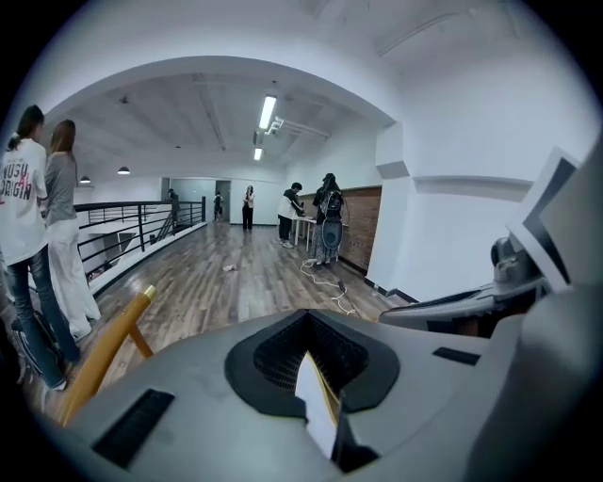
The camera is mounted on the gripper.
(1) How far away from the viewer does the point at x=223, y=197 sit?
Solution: 520.8 cm
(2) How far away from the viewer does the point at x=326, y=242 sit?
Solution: 220.3 cm
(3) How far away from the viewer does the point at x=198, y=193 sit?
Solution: 473.2 cm
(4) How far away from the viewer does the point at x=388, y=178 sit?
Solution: 157.4 cm
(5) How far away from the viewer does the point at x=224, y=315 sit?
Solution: 109.2 cm
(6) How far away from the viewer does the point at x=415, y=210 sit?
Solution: 140.8 cm
